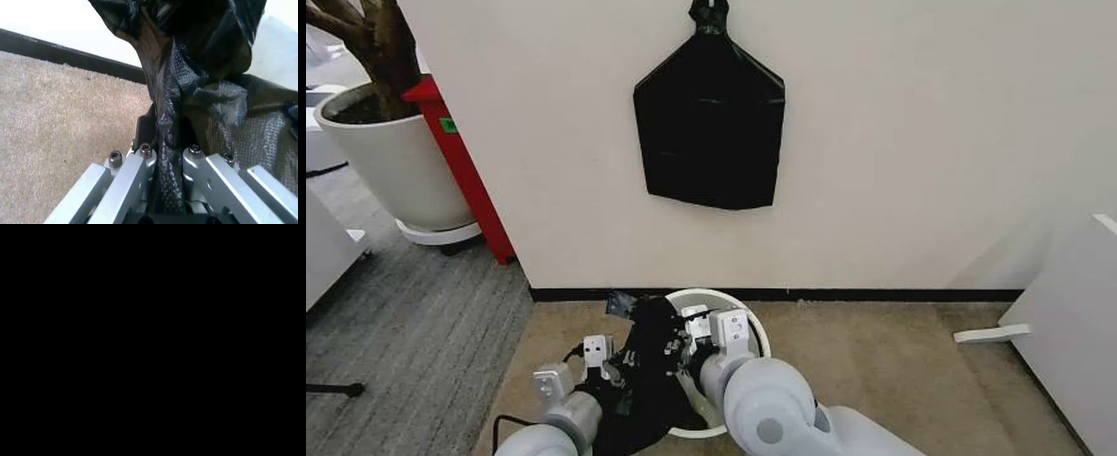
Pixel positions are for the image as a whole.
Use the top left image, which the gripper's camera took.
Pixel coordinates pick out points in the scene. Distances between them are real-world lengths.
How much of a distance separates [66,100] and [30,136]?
111 mm

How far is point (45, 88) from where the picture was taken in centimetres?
42.1

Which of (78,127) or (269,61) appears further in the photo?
(269,61)

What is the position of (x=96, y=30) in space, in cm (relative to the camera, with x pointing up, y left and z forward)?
(18.1, 15.0, 43.2)

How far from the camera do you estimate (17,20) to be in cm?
38.8

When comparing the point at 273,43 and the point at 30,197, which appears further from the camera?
the point at 273,43

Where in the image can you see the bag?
[169, 140]

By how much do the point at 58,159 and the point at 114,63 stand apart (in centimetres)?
27.7

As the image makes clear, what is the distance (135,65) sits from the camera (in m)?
0.529

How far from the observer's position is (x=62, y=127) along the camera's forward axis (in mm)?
394

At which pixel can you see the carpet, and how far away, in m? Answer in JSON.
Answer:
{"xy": [61, 112], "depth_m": 0.410}

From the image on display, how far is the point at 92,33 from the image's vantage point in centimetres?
43.7

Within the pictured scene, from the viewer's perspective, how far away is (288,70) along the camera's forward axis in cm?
61.4

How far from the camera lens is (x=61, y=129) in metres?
0.392

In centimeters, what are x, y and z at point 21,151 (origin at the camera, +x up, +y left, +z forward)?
(-6.3, 28.7, 33.5)

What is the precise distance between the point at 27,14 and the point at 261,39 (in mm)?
706

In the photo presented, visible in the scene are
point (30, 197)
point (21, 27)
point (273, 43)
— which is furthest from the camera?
point (273, 43)

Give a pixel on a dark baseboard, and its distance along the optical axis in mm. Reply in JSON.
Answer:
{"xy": [65, 53], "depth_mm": 459}

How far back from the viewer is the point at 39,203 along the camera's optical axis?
0.309 metres

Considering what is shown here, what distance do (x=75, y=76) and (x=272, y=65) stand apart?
727 mm
